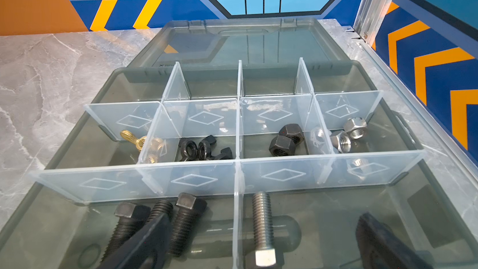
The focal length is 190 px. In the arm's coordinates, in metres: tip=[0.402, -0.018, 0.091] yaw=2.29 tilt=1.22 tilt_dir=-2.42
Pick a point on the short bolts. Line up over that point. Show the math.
Short bolts: at (185, 223)
Where the gripper would land: (264, 249)
Offset right in the picture ≈ -0.062 m
Offset up in the picture ≈ 0.017 m
Picture right, in the arm's axes = (cos(yaw), sin(yaw)) = (cos(2.29), sin(2.29)) = (-0.659, 0.752)
Picture up, in the arm's axes = (-sin(yaw), cos(yaw)) = (-0.752, -0.659)
Move = offset right × picture right + offset up × picture up = -0.062 × (-0.659, 0.752) + 0.017 × (-0.752, -0.659) = (0.028, -0.058) m
Goal = tip + move = (0.402, -0.018) + (0.028, -0.058) = (0.430, -0.076) m
Distance to move = √(0.028² + (-0.058)²) = 0.064 m
Lined up already (within 0.02 m)? 0.064 ≥ 0.02, so no
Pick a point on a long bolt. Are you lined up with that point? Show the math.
Long bolt: at (261, 220)
Where the gripper would land: (264, 249)
Offset right in the picture ≈ -0.001 m
Offset up in the picture ≈ 0.020 m
Picture right, in the arm's axes = (cos(yaw), sin(yaw)) = (cos(2.29), sin(2.29)) = (-0.659, 0.752)
Picture up, in the arm's axes = (-sin(yaw), cos(yaw)) = (-0.752, -0.659)
Move = offset right × picture right + offset up × picture up = -0.001 × (-0.659, 0.752) + 0.020 × (-0.752, -0.659) = (-0.014, -0.014) m
Goal = tip + move = (0.402, -0.018) + (-0.014, -0.014) = (0.388, -0.032) m
Distance to move = √((-0.014)² + (-0.014)²) = 0.01980 m
Lined up (within 0.02 m)? 0.01980 < 0.02, so yes
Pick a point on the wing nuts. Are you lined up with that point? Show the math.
Wing nuts: at (133, 138)
Where the gripper would land: (264, 249)
Offset right in the picture ≈ -0.139 m
Offset up in the picture ≈ 0.094 m
Picture right, in the arm's axes = (cos(yaw), sin(yaw)) = (cos(2.29), sin(2.29)) = (-0.659, 0.752)
Picture up, in the arm's axes = (-sin(yaw), cos(yaw)) = (-0.752, -0.659)
Move = offset right × picture right + offset up × picture up = -0.139 × (-0.659, 0.752) + 0.094 × (-0.752, -0.659) = (0.021, -0.166) m
Goal = tip + move = (0.402, -0.018) + (0.021, -0.166) = (0.423, -0.184) m
Distance to move = √(0.021² + (-0.166)²) = 0.167 m
Lined up (within 0.02 m)? 0.167 ≥ 0.02, so no
